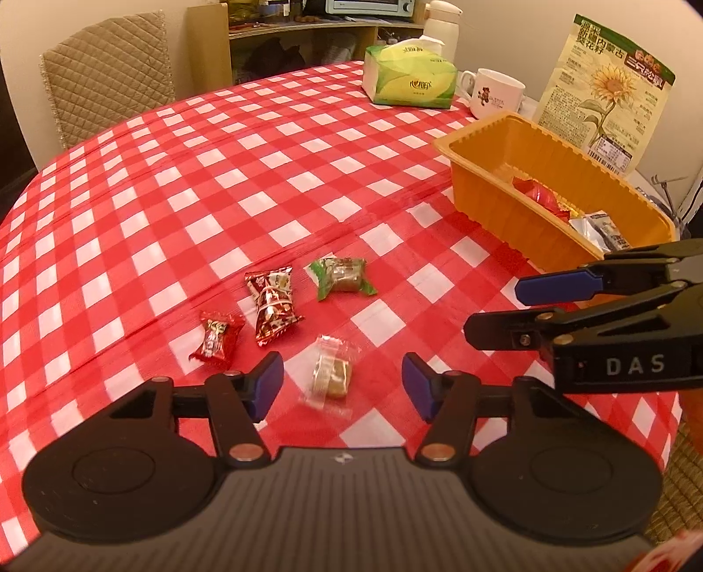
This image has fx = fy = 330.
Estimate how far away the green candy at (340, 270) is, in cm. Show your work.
Physical span ≈ 2.5 cm
Edge pixels: (339, 257), (343, 291)
Apparent span = √((343 - 339)² + (291 - 257)²) = 34 px
Depth = focal length × physical span / apparent span = 330 × 2.5 / 34 = 24.3 cm
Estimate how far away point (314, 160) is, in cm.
34.3
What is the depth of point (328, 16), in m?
0.931
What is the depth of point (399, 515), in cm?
4.3
